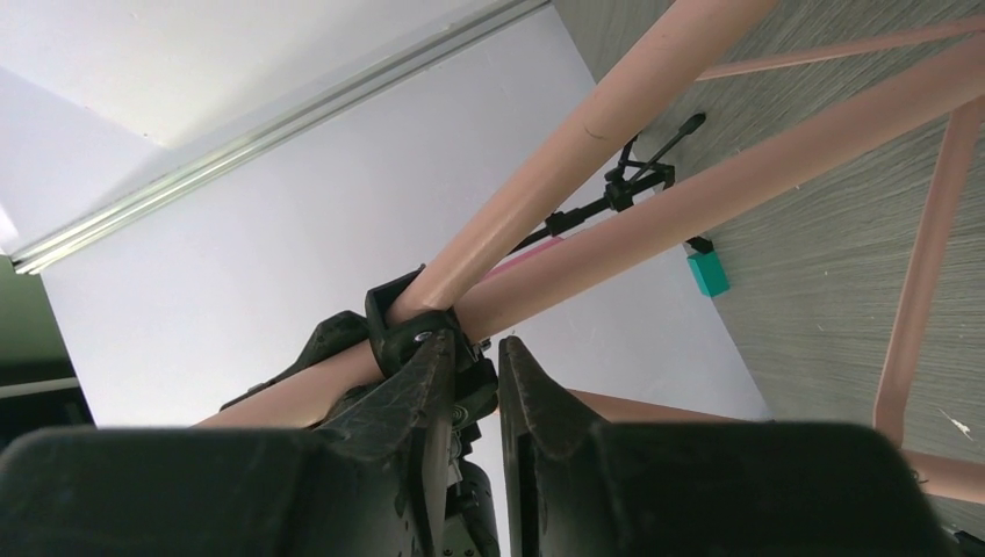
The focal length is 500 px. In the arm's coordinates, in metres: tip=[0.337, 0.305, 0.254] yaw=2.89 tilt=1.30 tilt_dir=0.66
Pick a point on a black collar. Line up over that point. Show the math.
Black collar: pixel (394, 315)
Where the gripper would land: right of the image
Offset right in the image ≈ -0.018 m
Offset up in the image ≈ -0.003 m
Image right, in the arm's axes = (cos(yaw), sin(yaw)) = (cos(2.89), sin(2.89)) = (-0.969, 0.249)
Image up, in the arm's axes = (-sin(yaw), cos(yaw)) = (-0.249, -0.969)
Move = offset right × image right + offset up × image up = -0.018 × (-0.969, 0.249) + (-0.003) × (-0.249, -0.969) = (0.018, -0.002) m
Goal = tip + move = (0.337, 0.305) + (0.018, -0.002) = (0.355, 0.303) m
Distance to move = √(0.018² + (-0.002)²) = 0.018 m
Lined up before the move (within 0.02 m)? 0.018 < 0.02, so yes
